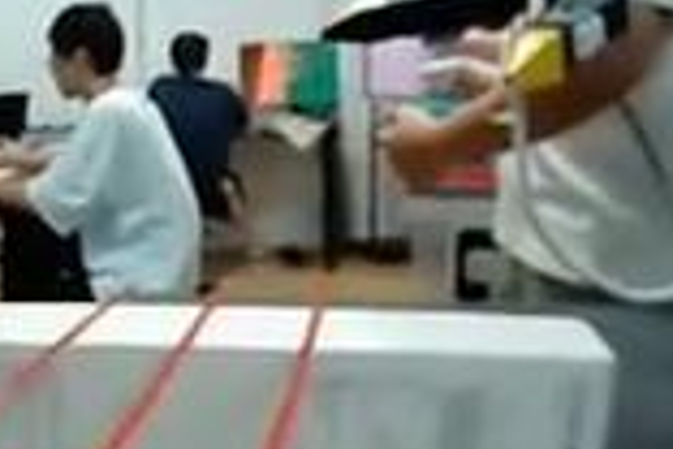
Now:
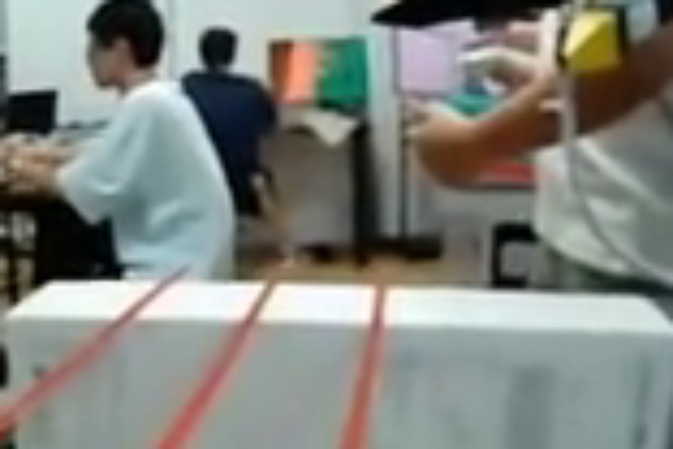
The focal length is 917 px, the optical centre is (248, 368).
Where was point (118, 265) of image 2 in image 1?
[85, 272]
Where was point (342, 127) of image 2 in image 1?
[312, 131]
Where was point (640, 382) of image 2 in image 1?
[572, 406]
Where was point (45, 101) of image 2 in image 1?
[16, 104]
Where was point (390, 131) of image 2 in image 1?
[360, 134]
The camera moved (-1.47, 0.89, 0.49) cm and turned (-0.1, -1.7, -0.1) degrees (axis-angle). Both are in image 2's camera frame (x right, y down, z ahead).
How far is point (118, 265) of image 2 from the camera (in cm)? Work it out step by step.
In image 1: (85, 272)
Lens distortion: small
Without the rotation = (85, 272) rotated by (0.1, 1.7, 0.1) degrees = (113, 271)
Parallax in y = 271 - 265 = 6 px, too small to triangulate
Depth by eye: about 236.1 cm
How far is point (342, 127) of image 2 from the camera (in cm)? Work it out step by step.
In image 1: (312, 131)
Lens distortion: too large to triangulate
Depth by eye: about 448.3 cm
